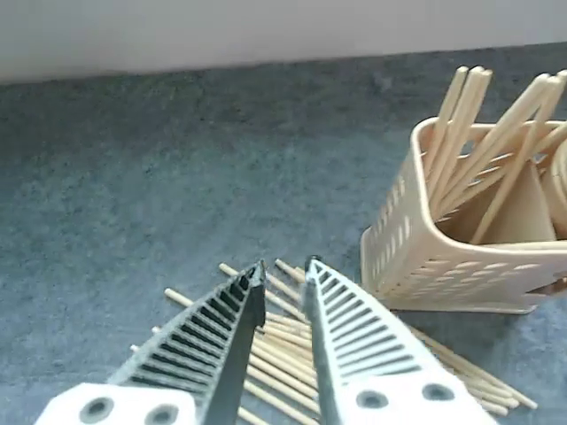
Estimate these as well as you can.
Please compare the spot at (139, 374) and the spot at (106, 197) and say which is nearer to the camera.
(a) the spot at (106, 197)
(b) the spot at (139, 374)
(b) the spot at (139, 374)
